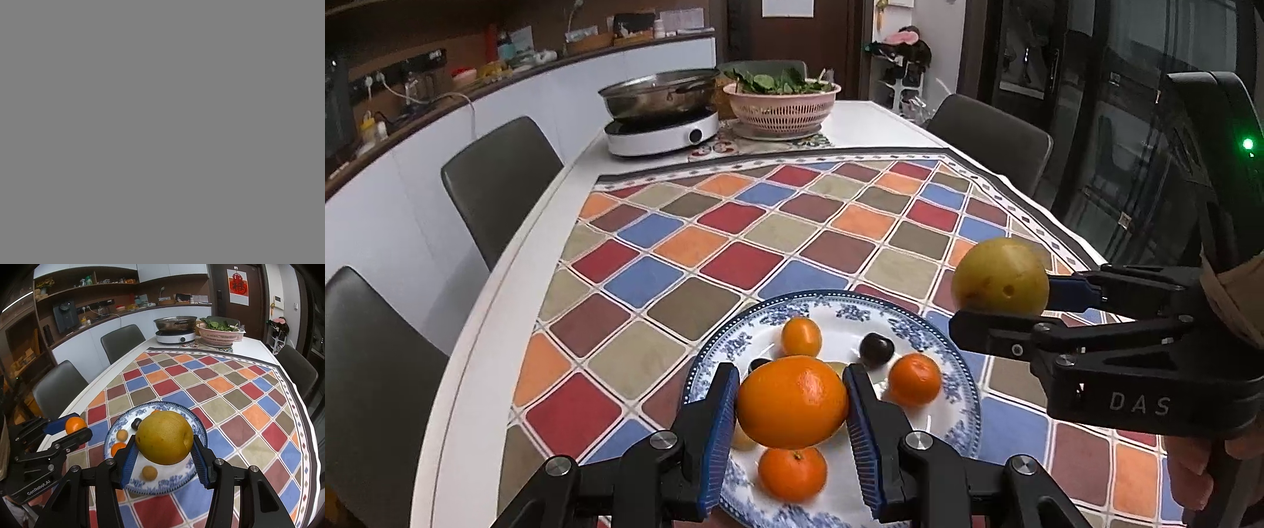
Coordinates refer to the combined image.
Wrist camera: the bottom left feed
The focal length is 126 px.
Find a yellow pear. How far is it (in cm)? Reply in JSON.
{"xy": [164, 440], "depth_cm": 9.1}
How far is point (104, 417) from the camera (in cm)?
32.3
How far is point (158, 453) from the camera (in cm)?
9.2
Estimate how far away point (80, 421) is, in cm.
12.7
